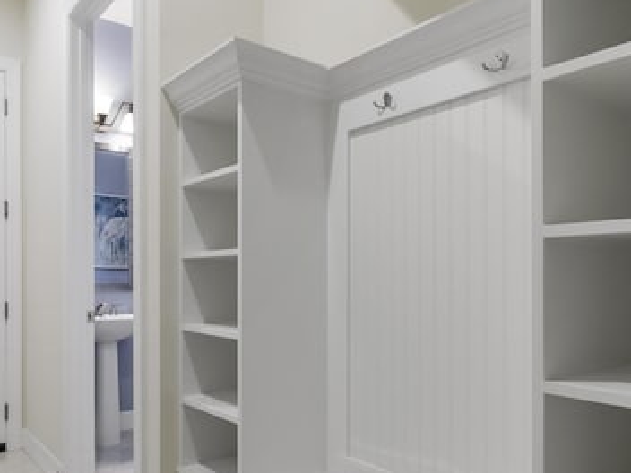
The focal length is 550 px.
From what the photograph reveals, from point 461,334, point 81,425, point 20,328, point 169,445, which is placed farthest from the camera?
point 20,328

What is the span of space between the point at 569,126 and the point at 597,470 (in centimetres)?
63

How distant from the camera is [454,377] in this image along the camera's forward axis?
144 centimetres

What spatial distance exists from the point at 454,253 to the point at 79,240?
205 centimetres

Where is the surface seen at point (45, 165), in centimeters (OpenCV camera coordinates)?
(-156, -41, 310)

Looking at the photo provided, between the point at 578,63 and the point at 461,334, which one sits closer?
the point at 578,63

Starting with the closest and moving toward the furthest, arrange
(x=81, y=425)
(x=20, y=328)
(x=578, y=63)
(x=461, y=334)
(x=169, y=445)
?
(x=578, y=63) → (x=461, y=334) → (x=169, y=445) → (x=81, y=425) → (x=20, y=328)

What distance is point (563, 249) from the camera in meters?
1.00

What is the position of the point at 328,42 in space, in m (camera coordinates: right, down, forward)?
(0.04, -0.64, 1.88)

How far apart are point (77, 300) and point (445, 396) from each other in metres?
2.02

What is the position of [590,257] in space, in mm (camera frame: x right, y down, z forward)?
(509, 42, 1066)

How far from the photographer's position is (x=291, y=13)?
2052 millimetres

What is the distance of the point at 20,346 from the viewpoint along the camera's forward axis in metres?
3.35

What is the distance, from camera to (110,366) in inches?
130

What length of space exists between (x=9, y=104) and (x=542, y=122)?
11.4 feet

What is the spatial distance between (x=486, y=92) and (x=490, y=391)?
73 cm

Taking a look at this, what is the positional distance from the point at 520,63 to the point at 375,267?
0.67 m

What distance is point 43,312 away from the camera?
10.1 ft

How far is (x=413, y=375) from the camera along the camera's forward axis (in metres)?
1.55

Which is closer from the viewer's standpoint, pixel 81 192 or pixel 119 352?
pixel 81 192

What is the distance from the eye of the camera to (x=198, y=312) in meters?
1.94

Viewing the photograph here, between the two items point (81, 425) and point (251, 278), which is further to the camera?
point (81, 425)

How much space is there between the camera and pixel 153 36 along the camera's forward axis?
196 centimetres
